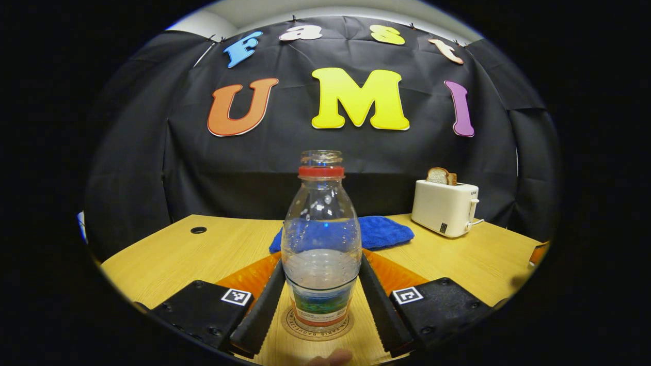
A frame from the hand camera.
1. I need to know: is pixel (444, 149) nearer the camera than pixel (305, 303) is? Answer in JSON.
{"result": false}
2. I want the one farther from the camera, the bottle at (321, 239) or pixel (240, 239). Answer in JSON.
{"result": "pixel (240, 239)"}
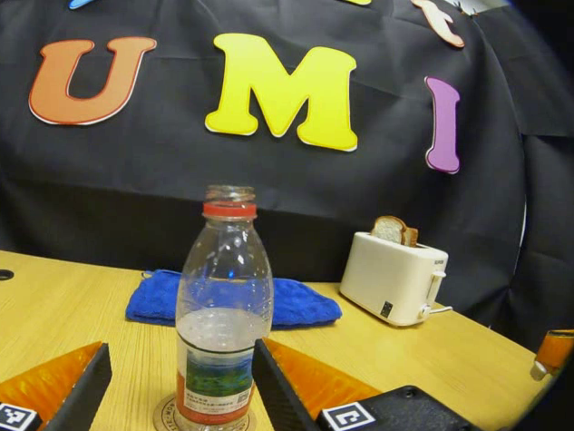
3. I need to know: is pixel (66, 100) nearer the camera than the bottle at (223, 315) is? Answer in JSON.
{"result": false}
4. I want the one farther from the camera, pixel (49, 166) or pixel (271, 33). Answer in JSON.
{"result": "pixel (271, 33)"}
